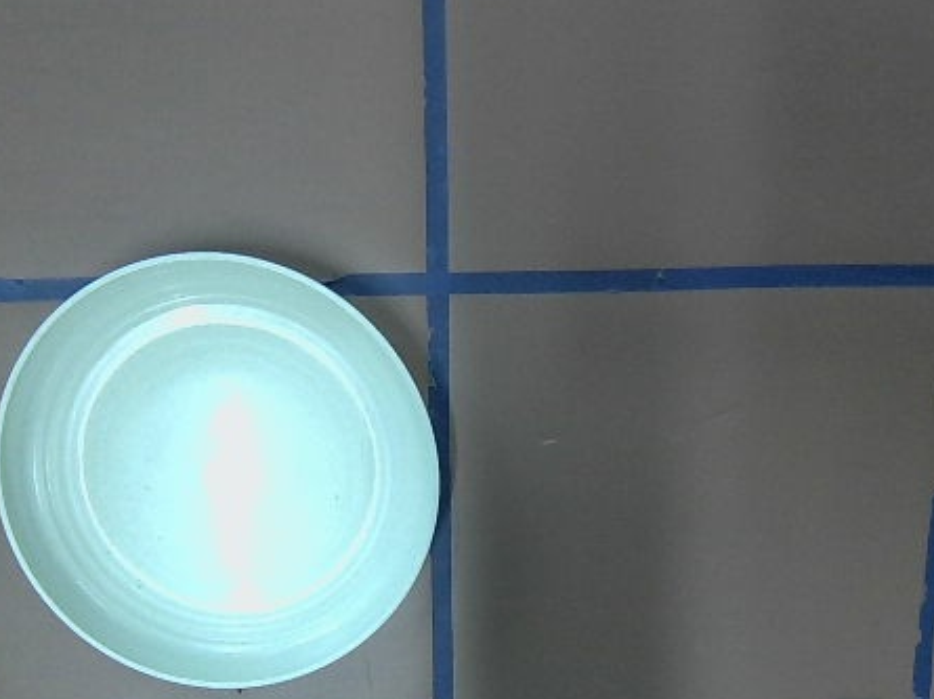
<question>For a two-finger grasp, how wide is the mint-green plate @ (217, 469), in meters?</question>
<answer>0.200 meters</answer>
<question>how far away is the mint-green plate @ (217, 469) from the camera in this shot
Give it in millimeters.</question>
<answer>455 millimeters</answer>
